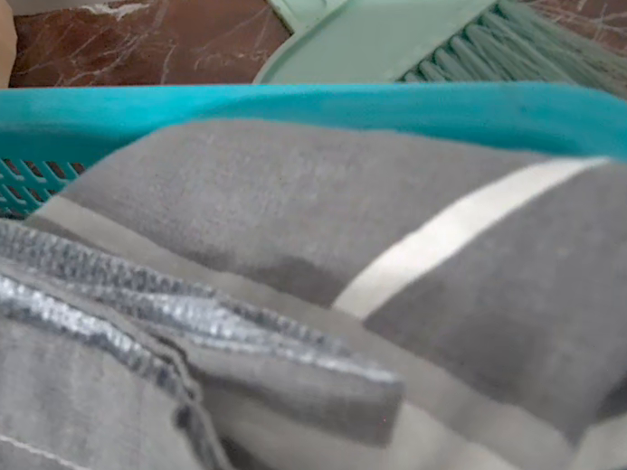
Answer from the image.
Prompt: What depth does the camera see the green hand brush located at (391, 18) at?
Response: about 28.4cm

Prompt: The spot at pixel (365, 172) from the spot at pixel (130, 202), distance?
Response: about 5.5cm

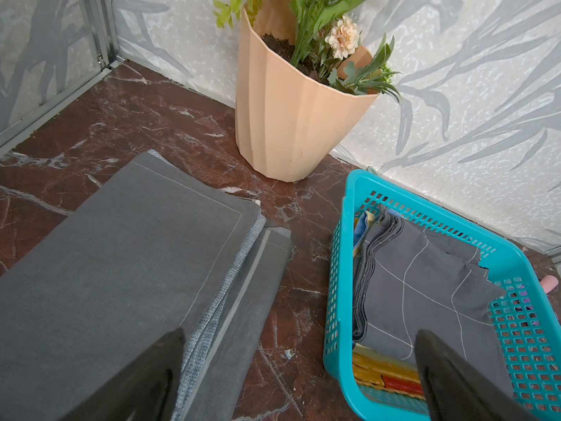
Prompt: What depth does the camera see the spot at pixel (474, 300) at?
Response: about 34.5cm

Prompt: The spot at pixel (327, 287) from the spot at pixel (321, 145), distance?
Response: about 18.8cm

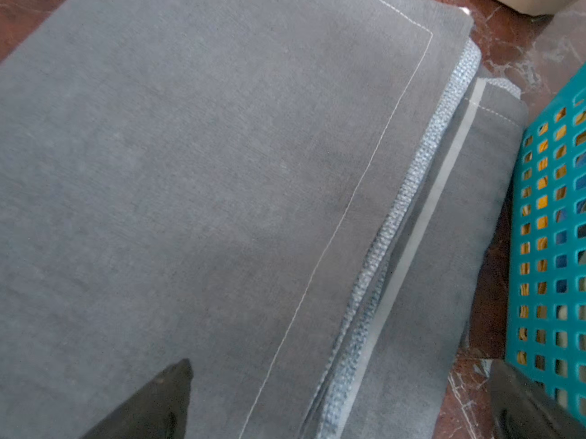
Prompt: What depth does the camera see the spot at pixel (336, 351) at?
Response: about 12.7cm

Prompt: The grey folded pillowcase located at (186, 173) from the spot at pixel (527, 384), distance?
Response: about 13.9cm

